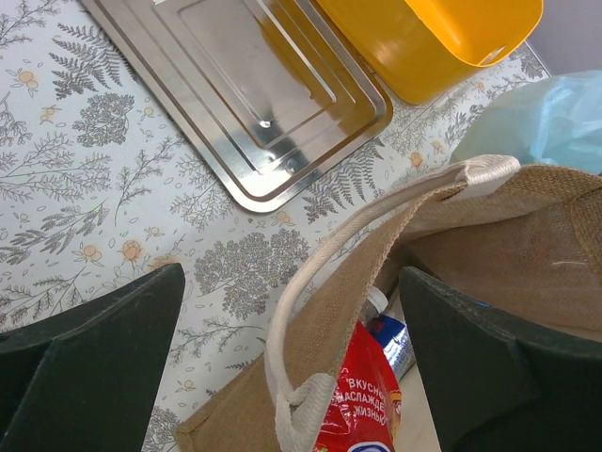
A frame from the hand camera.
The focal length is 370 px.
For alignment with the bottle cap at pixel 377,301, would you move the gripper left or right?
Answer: Right
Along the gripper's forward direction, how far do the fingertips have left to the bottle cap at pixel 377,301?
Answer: 112 millimeters
